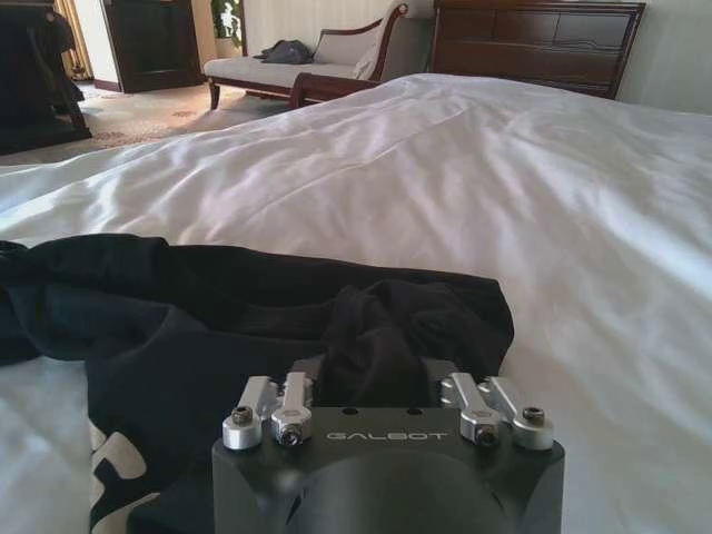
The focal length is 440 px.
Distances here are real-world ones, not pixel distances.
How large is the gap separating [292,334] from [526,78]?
2.842 m

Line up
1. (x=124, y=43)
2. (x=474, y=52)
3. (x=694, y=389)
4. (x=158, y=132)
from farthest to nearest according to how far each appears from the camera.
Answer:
(x=124, y=43), (x=158, y=132), (x=474, y=52), (x=694, y=389)

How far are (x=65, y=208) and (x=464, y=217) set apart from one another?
1.502ft

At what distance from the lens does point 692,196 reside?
0.537m

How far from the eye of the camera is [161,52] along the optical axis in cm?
444.2

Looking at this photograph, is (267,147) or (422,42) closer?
(267,147)

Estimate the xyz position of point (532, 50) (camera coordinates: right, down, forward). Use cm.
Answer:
(107.1, -129.4, 255.1)

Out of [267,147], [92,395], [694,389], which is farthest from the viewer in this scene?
[267,147]

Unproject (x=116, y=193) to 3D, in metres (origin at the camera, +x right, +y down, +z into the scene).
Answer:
(-0.289, -0.095, 0.534)

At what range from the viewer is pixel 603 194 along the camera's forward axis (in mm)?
551

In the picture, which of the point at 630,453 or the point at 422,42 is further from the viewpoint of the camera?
the point at 422,42

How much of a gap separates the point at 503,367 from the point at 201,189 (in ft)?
1.398

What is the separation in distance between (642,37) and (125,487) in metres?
3.415

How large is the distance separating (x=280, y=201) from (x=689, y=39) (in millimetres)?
3129

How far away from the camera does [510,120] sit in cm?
91.2

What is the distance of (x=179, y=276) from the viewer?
31.6 cm

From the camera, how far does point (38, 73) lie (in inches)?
108.21

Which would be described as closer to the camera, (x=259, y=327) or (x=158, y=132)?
(x=259, y=327)

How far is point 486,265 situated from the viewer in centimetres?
43.1

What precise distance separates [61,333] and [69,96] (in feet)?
11.204

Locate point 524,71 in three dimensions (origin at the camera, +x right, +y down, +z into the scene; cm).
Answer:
(105.0, -119.7, 261.4)

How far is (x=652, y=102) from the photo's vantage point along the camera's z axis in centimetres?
271.5

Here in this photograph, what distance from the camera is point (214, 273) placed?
340 mm
